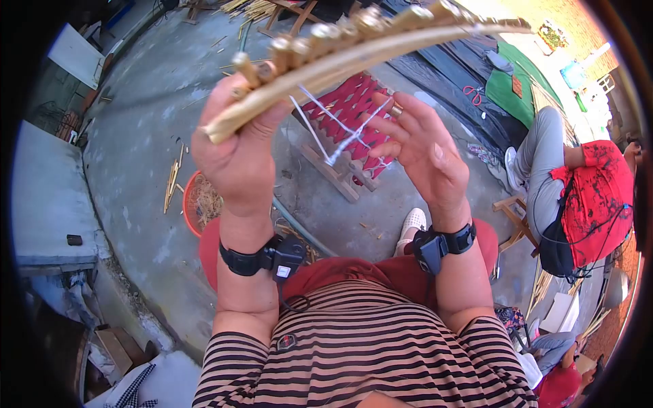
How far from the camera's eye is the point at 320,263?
1.438 ft

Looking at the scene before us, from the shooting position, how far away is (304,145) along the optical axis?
761 mm

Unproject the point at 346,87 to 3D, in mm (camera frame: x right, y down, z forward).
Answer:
(38, -303, 485)

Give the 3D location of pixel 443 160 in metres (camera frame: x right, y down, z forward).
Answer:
(0.104, -0.041, 0.173)

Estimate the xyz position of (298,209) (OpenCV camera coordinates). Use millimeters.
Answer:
(-120, 22, 747)

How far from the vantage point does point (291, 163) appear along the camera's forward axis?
29.97 inches

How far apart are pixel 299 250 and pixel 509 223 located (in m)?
1.120

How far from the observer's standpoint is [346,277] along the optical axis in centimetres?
43.7

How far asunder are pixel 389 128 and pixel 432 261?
17.9 centimetres

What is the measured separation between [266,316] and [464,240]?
29.7cm

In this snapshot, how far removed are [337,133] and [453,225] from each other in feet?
1.126

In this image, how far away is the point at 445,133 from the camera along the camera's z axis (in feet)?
0.634

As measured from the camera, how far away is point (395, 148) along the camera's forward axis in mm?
243

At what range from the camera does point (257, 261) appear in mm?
220

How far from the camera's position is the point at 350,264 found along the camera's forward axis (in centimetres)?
45.6

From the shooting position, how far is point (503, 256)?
2.594 feet

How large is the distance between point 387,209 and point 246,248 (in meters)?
0.642

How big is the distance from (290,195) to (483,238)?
625 millimetres
